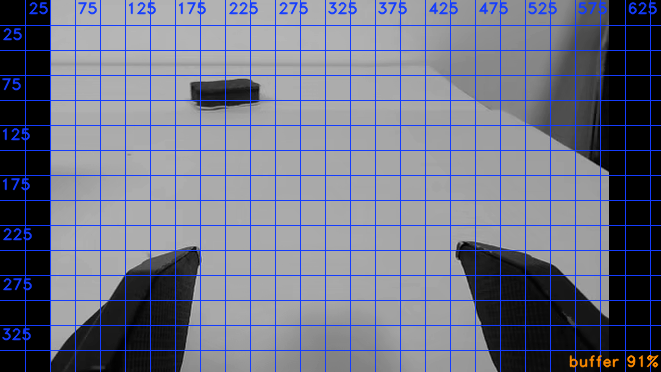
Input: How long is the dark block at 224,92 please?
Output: Along its longest axis, the dark block at 224,92 measures 2.8 inches.
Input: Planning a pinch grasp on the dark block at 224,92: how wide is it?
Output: In reality, the dark block at 224,92 is 1.1 inches wide.
